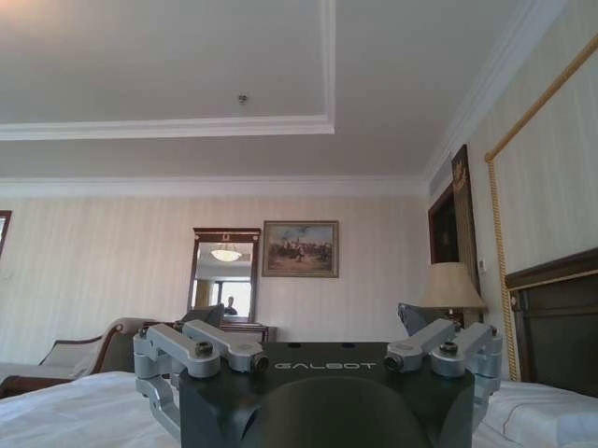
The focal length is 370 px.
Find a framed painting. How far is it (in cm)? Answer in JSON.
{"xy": [299, 248], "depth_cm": 381.7}
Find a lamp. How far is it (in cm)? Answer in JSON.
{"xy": [453, 288], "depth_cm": 224.7}
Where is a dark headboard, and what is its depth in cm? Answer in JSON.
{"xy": [556, 318], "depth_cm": 152.2}
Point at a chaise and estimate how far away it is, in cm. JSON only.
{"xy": [65, 357], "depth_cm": 363.4}
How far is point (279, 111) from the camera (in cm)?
300.3
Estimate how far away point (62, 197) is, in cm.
427.1
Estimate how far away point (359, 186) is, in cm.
394.2
